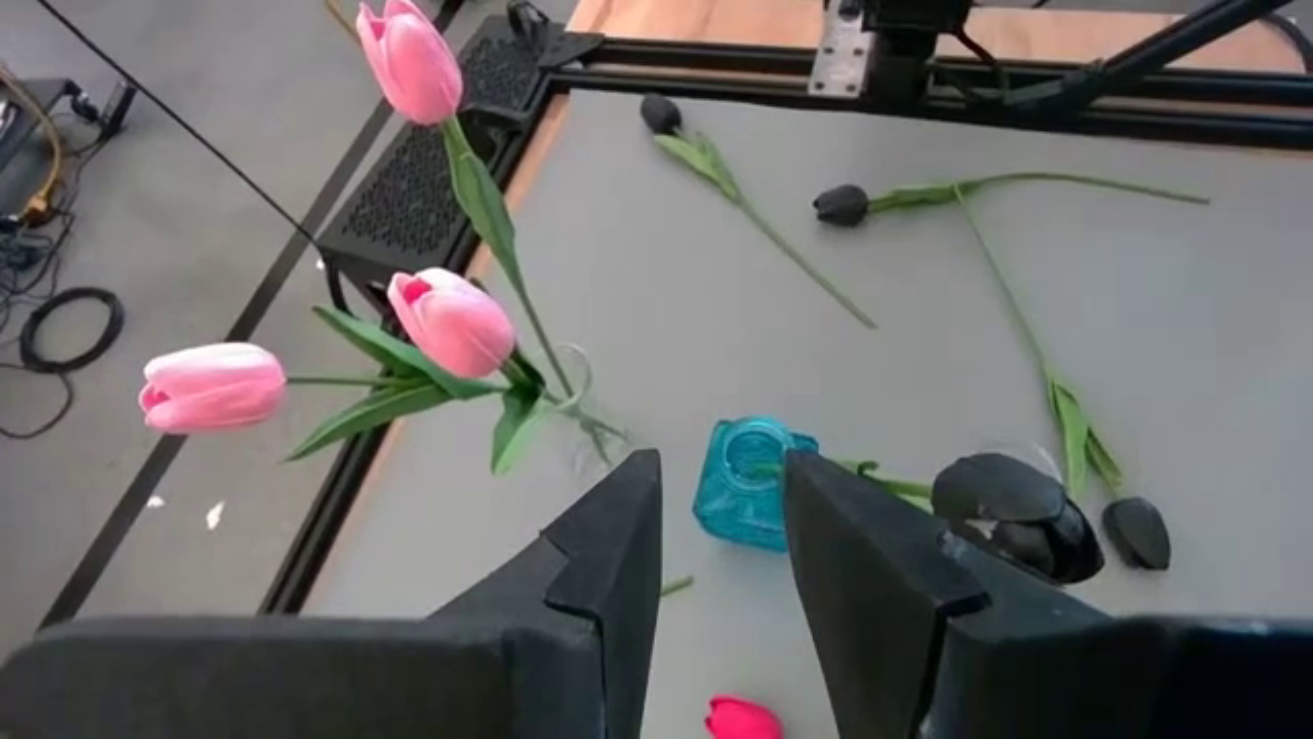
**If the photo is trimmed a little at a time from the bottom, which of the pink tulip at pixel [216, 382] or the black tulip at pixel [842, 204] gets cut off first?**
the pink tulip

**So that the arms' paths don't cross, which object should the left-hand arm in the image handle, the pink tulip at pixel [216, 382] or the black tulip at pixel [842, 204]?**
the pink tulip

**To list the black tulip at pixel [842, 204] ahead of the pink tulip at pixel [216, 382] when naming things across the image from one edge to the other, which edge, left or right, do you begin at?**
right

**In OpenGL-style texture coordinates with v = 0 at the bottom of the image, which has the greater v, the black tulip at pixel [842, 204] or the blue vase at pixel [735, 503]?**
the black tulip

